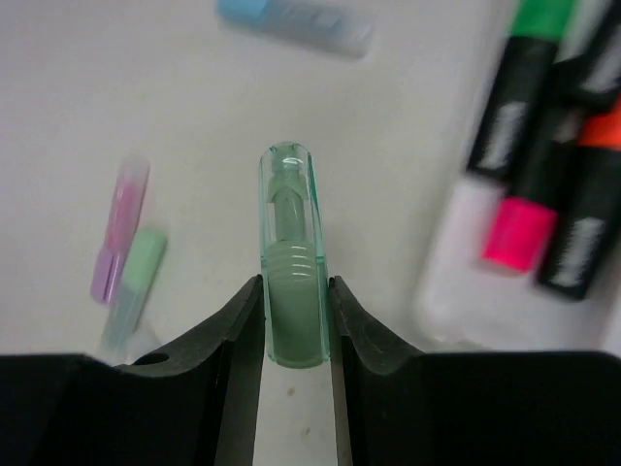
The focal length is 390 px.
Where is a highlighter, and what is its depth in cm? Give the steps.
Location: (132, 177)
Endpoints: (101, 303), (138, 157)
Apparent size = √((138 − 101)² + (303 − 157)²) = 151 px
Physical size ≈ 11.9 cm
Depth = focal length × physical size / apparent size = 390 × 11.9 / 151 = 30.7 cm
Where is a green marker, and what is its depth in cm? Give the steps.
Location: (147, 248)
Endpoints: (119, 291), (144, 300)
Apparent size = √((144 − 119)² + (300 − 291)²) = 27 px
Physical size ≈ 2.1 cm
Depth = focal length × physical size / apparent size = 390 × 2.1 / 27 = 30.3 cm
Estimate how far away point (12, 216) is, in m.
0.358
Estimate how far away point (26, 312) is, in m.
0.347
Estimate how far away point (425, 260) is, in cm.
22.3
